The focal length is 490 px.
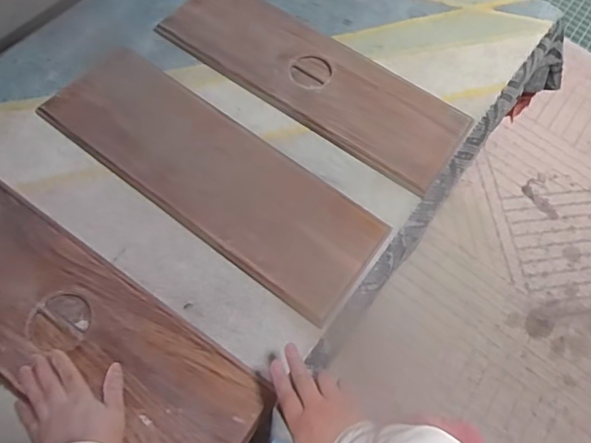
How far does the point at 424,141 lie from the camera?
77.5cm

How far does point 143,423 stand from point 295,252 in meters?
0.276

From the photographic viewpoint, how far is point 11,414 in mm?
653

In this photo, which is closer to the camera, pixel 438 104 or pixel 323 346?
pixel 323 346

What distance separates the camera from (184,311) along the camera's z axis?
0.693 m

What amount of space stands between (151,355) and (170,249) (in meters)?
0.150

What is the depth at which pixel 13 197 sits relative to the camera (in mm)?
740

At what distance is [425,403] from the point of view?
1.265m

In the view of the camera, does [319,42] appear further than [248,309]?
Yes

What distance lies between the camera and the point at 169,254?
72.5cm

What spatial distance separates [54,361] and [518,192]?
4.551 feet

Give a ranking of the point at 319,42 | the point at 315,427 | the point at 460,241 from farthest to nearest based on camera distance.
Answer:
the point at 460,241 → the point at 319,42 → the point at 315,427

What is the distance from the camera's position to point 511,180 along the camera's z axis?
5.103ft

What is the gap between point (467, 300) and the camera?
141.7 cm

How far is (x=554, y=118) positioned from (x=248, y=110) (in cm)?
132.5

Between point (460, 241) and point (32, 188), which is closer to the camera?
point (32, 188)

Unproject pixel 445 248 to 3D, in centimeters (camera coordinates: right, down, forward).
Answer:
(46.2, 8.1, 145.9)

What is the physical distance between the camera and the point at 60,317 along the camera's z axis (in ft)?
2.231

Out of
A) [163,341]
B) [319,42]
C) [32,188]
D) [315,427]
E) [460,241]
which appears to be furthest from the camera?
[460,241]

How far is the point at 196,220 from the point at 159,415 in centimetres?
25.2

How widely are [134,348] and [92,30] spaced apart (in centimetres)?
56.3

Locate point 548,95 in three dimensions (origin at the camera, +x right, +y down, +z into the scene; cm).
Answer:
(93.3, -46.1, 166.5)

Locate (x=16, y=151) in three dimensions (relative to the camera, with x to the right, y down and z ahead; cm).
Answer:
(-41.1, -10.8, 77.4)
